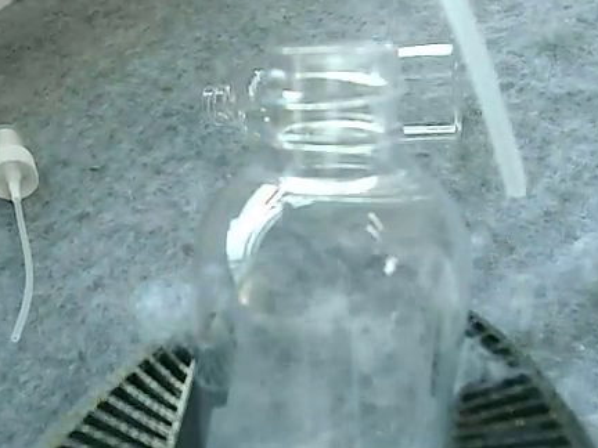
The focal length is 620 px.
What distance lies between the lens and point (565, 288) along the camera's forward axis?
213 mm

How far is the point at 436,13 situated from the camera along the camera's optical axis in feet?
1.08

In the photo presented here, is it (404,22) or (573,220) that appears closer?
(573,220)

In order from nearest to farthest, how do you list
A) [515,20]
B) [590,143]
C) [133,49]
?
[590,143]
[515,20]
[133,49]

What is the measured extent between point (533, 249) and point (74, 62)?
28.1 centimetres

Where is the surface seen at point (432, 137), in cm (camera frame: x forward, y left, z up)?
(27.0, -5.7, 3.7)

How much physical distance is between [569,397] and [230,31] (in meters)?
0.26

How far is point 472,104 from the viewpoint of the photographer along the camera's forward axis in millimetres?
278

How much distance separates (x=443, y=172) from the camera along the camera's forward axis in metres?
0.26

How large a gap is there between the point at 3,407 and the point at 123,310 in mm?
55

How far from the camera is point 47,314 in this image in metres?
0.25

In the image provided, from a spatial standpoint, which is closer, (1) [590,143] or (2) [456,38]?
(1) [590,143]

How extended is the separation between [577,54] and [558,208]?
9.0 centimetres

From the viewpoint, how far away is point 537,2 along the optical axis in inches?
12.42

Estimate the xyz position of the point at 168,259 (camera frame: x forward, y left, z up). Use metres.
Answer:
(0.254, 0.054, -0.015)

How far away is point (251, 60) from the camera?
334mm

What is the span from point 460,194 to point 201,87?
0.15 m

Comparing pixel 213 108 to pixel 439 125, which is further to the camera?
pixel 213 108

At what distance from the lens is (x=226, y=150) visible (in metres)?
0.29

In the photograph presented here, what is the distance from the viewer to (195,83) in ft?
1.08

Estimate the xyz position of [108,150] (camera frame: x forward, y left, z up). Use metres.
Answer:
(0.309, 0.095, 0.037)

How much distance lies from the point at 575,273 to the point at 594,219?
0.03 m

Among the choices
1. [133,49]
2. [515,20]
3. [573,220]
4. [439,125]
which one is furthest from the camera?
[133,49]
